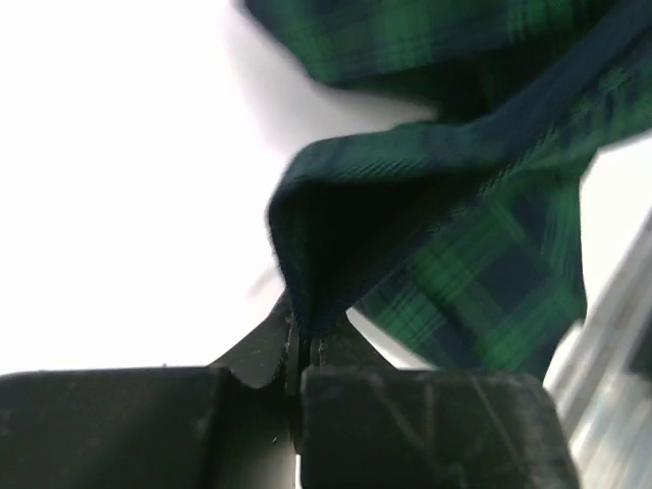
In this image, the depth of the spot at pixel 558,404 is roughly 324 mm.
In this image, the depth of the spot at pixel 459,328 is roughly 265 mm.
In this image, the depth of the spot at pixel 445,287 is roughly 265 mm.
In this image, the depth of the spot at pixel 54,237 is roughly 267 mm.
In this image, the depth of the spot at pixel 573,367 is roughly 333 mm.
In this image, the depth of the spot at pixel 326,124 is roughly 320 mm.
